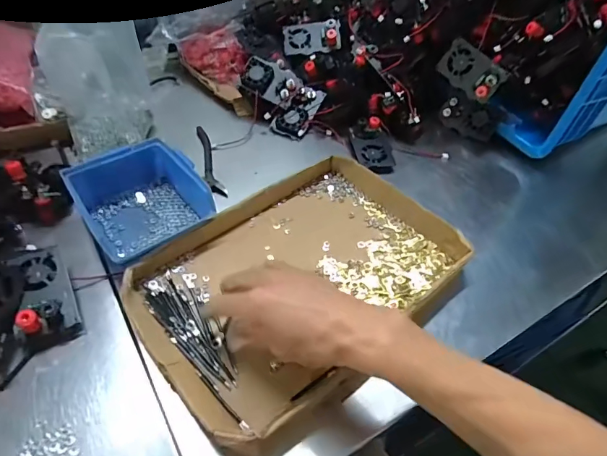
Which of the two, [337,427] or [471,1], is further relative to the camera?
[471,1]

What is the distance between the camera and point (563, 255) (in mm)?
522

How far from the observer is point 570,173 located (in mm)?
706

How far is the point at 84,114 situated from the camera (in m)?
0.551

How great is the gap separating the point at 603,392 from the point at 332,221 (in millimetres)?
1070

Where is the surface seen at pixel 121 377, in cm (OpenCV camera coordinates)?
(-16.6, 13.6, 38.3)

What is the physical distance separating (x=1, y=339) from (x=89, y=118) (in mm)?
302

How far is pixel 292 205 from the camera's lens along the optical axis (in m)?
0.543

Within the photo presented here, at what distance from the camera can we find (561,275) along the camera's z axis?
49.7cm

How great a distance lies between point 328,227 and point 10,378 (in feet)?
1.153

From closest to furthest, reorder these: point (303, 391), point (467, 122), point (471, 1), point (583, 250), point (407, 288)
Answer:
1. point (303, 391)
2. point (407, 288)
3. point (583, 250)
4. point (471, 1)
5. point (467, 122)

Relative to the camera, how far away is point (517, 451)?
289 millimetres

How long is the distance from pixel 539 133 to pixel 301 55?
38.9 centimetres

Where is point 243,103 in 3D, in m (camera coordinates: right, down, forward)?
(-0.096, -0.198, 0.671)

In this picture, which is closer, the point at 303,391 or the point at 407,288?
the point at 303,391

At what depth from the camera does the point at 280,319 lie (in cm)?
32.4

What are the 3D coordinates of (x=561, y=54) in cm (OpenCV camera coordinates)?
(34.4, -23.1, 56.3)

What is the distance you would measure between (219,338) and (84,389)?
123mm

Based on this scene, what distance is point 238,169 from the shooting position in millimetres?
585

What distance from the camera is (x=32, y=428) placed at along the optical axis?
348 millimetres

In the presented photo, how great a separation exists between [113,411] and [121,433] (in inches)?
0.86

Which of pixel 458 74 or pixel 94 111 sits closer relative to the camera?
pixel 94 111

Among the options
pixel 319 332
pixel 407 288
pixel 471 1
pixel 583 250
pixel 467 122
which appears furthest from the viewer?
pixel 467 122
